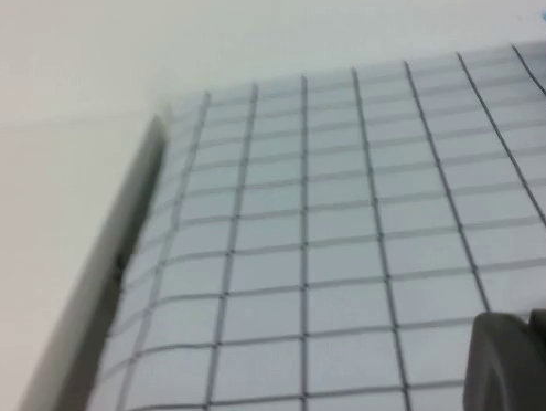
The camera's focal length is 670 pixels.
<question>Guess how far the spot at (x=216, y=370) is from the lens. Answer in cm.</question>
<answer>33.6 centimeters</answer>
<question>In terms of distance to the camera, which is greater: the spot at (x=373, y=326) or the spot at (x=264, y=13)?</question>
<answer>the spot at (x=264, y=13)</answer>
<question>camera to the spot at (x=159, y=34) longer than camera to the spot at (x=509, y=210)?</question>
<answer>yes</answer>
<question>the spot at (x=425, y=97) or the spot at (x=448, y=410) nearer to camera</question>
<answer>the spot at (x=448, y=410)</answer>
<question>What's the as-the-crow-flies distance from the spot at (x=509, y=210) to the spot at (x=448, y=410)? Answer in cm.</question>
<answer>15.4 centimeters</answer>
